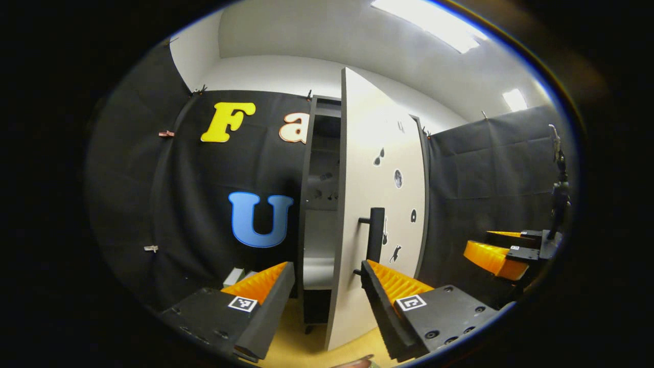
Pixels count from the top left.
**quick q: the spot at pixel (451, 188) under 40 cm from the cam?
[A] Yes
[B] No**
B

**i need the depth for the spot at pixel (262, 200)
[A] 23.0 cm
[B] 42.8 cm
[C] 79.9 cm
[D] 12.3 cm**
C

**Given the spot at pixel (274, 135) and the spot at pixel (438, 137), return the one farther from the camera.
[A] the spot at pixel (274, 135)
[B] the spot at pixel (438, 137)**
B

**What's the distance from my viewpoint to the spot at pixel (260, 125)?
[A] 82.4 cm
[B] 169.2 cm
[C] 347.2 cm**
A

